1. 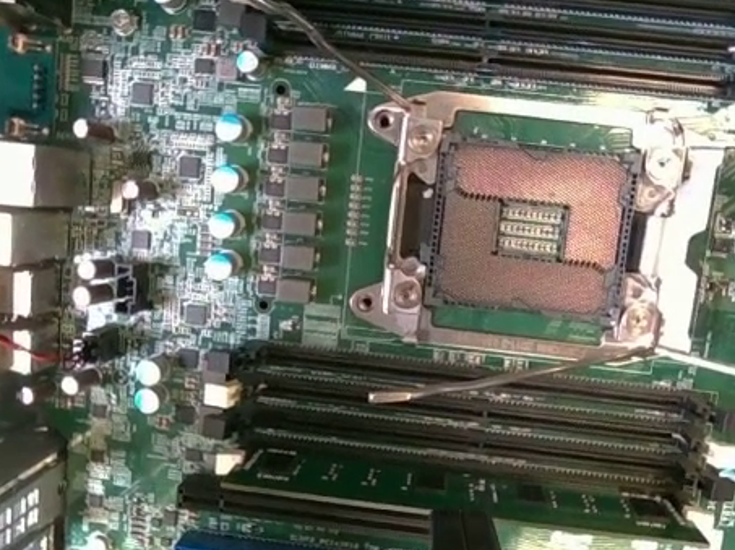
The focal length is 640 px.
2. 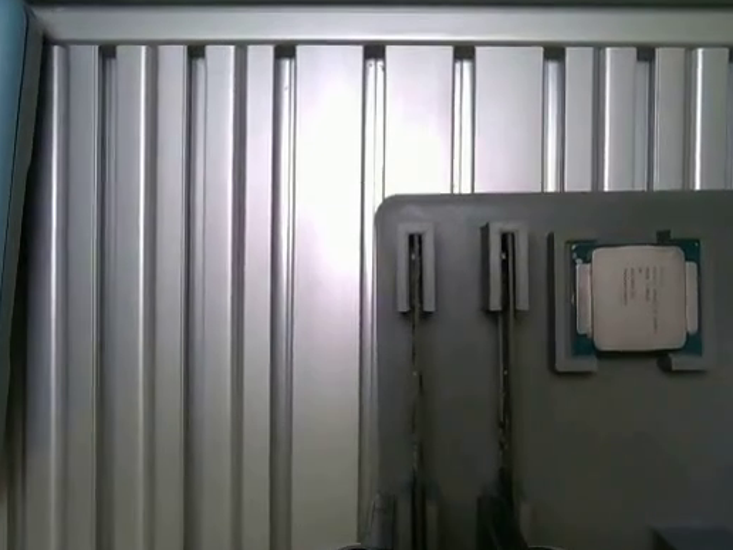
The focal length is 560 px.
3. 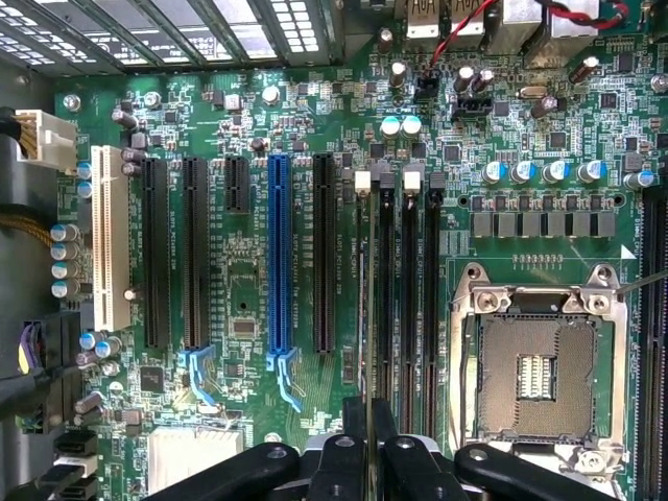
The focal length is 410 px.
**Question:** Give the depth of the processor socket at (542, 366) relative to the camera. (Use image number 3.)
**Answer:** around 18.5 centimeters

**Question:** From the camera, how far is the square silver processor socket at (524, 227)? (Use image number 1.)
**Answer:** around 19.2 centimeters

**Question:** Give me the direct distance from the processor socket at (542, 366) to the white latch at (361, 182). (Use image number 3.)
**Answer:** around 11.7 centimeters

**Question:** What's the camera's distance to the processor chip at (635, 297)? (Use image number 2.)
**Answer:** around 21.8 centimeters

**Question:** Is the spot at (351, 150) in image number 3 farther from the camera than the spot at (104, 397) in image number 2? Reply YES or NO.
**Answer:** NO

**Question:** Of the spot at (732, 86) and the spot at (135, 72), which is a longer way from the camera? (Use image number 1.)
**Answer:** the spot at (135, 72)

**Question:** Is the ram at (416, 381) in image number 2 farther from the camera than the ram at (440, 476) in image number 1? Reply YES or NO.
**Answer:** YES

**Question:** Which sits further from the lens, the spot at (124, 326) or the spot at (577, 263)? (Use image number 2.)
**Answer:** the spot at (124, 326)

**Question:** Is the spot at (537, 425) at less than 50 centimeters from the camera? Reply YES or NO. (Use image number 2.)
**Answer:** YES

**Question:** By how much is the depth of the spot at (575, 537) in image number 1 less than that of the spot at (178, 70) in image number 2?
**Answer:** 5.8 centimeters

